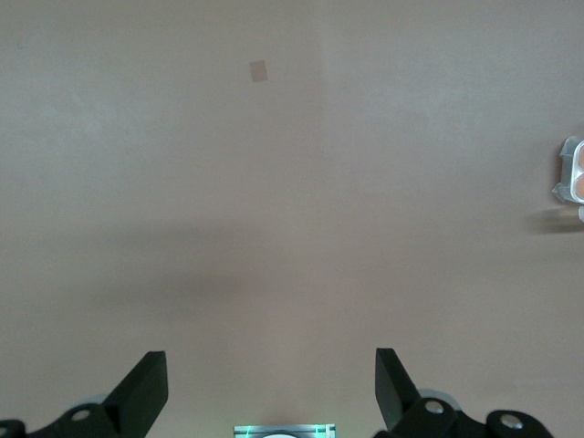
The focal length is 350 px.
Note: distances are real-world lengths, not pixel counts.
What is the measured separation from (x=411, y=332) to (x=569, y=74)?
48.2cm

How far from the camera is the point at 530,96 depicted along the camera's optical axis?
1.784 ft

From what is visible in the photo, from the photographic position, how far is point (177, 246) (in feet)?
1.99

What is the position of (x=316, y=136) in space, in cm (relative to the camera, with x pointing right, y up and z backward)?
(3.4, 13.8, -56.3)

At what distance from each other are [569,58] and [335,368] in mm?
629

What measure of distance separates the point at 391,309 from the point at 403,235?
0.441ft

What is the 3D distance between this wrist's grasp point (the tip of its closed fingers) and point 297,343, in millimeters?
498

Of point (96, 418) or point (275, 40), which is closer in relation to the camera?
point (96, 418)

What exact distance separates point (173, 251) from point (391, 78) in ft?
1.49

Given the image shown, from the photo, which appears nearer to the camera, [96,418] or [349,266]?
[96,418]

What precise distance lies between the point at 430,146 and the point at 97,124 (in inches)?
21.12

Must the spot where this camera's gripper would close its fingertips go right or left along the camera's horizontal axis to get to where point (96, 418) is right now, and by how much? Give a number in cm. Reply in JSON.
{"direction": "left", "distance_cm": 4.8}

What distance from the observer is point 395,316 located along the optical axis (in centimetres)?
62.3

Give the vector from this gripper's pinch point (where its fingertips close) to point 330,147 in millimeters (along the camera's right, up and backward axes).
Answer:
(68, 183, -402)

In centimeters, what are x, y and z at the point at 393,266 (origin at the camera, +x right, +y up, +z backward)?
(16.9, -7.5, -60.5)

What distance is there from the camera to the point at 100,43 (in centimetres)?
54.1

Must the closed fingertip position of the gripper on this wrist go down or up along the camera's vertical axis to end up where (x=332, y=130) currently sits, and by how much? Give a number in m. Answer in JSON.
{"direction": "up", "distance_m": 0.210}

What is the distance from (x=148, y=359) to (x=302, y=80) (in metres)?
0.49

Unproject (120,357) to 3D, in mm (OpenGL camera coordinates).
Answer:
(-322, -249, -650)

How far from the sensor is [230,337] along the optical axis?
63.8 centimetres

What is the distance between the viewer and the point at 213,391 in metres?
0.66

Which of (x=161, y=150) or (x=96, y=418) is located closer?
(x=96, y=418)

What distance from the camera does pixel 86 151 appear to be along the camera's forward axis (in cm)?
57.6

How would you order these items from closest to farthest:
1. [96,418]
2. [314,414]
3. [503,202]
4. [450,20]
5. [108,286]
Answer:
[96,418] < [450,20] < [503,202] < [108,286] < [314,414]

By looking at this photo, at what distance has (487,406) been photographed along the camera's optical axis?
2.151ft

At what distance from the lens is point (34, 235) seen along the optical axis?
1.992 ft

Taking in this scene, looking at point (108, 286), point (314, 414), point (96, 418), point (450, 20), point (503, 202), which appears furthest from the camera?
point (314, 414)
